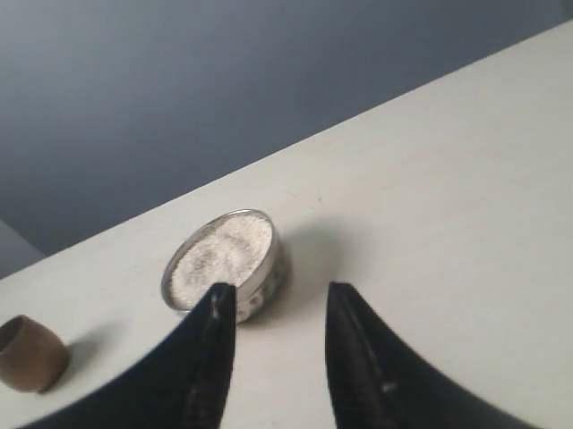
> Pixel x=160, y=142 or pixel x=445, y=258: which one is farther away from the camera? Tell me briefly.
Pixel x=160, y=142 is the farther one.
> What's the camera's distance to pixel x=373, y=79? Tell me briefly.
The depth is 0.959m.
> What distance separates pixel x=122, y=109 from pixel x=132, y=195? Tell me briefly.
Straight line: 0.246m.
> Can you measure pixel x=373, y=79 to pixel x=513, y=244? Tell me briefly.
Looks like 0.645m.
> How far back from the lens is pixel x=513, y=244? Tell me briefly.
Its depth is about 0.387m.
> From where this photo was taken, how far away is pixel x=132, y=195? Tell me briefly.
It's about 1.151m away.
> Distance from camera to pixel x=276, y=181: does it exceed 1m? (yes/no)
no
